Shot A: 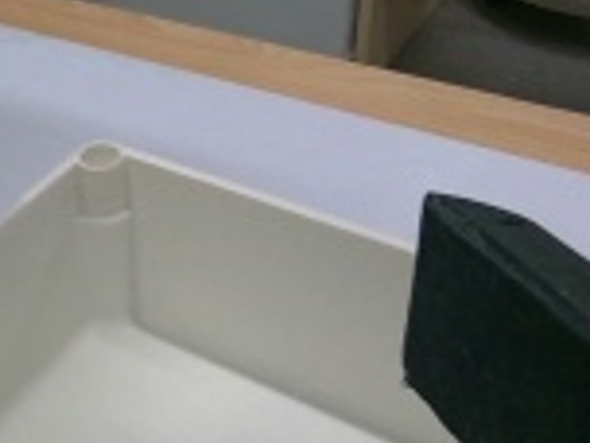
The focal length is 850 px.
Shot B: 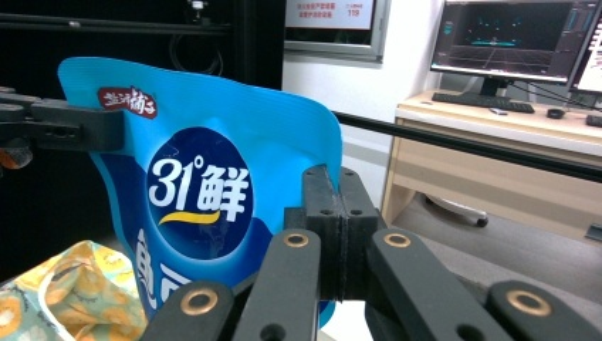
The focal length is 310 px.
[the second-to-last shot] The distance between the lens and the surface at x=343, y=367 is 0.318 meters.
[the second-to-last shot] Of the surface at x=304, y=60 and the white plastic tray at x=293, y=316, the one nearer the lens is the white plastic tray at x=293, y=316.
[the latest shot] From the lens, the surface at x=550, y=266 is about 1.535 meters away.
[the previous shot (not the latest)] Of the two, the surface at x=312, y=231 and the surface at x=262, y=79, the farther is the surface at x=262, y=79.
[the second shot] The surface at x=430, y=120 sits 1.339 meters from the camera.
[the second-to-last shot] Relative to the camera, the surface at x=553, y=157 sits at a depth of 0.508 meters.
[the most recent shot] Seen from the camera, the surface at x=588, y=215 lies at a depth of 1.159 meters.
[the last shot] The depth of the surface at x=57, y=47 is 1.060 meters.
